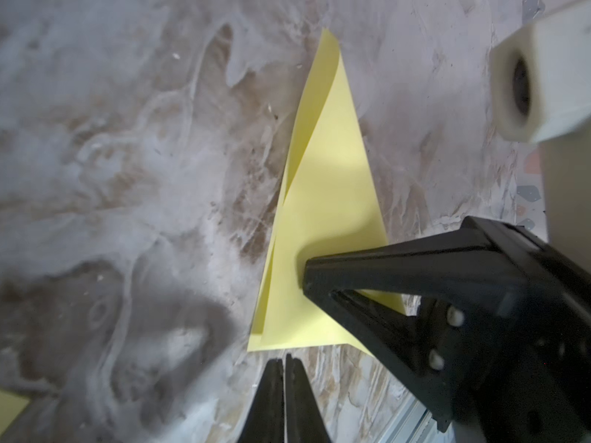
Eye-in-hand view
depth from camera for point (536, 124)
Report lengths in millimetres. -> 80 mm.
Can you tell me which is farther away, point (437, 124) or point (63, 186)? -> Point (437, 124).
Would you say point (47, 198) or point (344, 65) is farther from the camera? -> Point (344, 65).
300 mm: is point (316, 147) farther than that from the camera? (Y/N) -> N.
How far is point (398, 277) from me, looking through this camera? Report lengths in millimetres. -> 100 mm.
